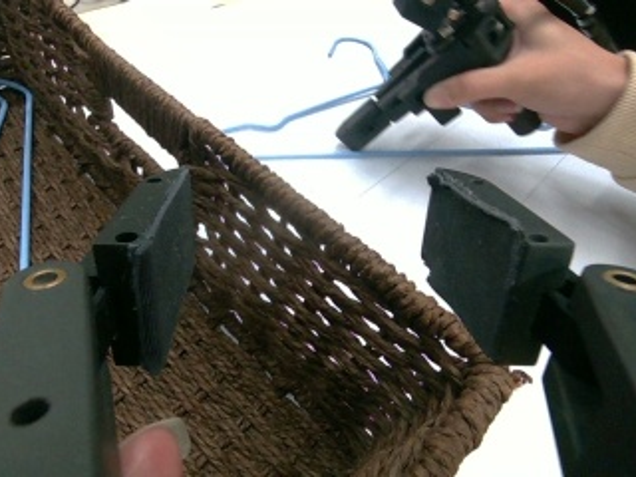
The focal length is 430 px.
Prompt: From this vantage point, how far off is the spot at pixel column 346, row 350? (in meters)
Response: Looks like 0.171 meters.

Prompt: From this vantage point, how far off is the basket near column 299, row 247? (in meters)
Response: Looks like 0.166 meters.

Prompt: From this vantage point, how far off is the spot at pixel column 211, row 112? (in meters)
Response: Looks like 0.364 meters.

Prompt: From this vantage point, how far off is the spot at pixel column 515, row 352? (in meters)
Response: Looks like 0.092 meters.

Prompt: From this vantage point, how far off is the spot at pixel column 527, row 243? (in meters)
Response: Looks like 0.082 meters.

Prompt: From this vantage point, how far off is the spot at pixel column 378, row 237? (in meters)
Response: Looks like 0.312 meters.

